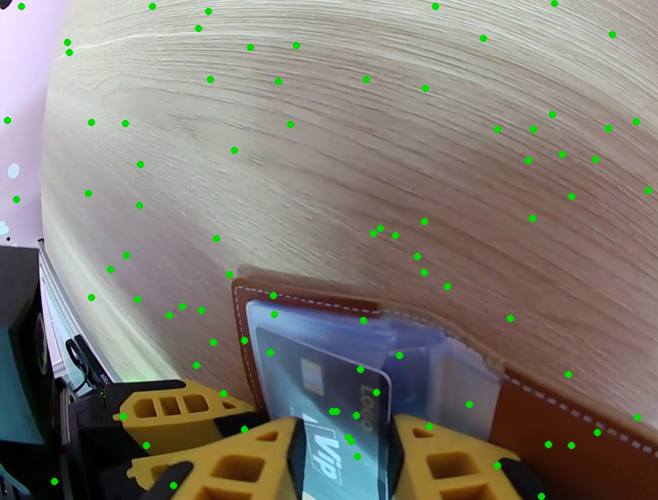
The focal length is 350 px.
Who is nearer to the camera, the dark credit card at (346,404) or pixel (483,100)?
Pixel (483,100)

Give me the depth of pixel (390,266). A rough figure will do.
94 mm

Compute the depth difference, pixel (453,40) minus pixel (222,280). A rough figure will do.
-62 mm

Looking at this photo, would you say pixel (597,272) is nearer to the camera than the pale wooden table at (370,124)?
Yes

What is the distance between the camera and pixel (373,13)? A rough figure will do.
76 mm

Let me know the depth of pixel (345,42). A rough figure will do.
82 mm

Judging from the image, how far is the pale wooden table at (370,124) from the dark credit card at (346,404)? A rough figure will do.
78 mm

